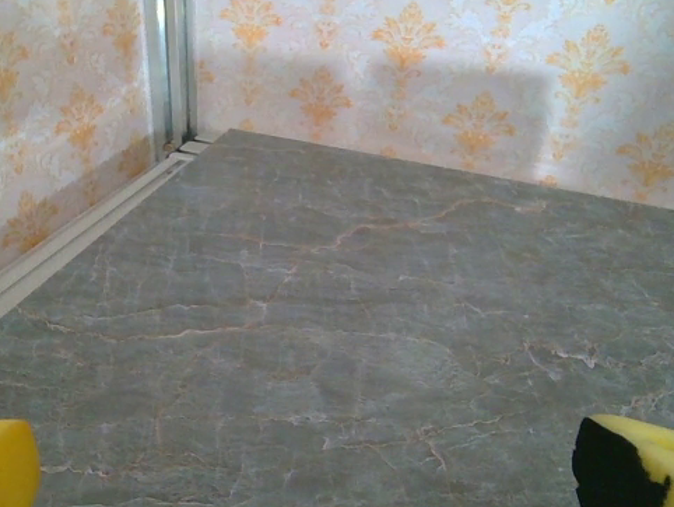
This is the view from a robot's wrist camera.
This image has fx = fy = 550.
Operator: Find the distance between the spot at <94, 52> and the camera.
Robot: 42.5 centimeters
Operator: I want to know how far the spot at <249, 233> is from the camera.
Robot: 36.8 centimeters
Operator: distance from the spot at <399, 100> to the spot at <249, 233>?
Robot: 20.6 centimeters
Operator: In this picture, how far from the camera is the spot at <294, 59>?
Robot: 49.6 centimeters
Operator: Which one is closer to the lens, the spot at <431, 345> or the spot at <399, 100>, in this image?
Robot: the spot at <431, 345>
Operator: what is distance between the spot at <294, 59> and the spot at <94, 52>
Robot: 17.3 centimeters
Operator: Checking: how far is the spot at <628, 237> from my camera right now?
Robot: 41.4 centimeters
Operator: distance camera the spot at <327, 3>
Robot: 46.6 centimeters
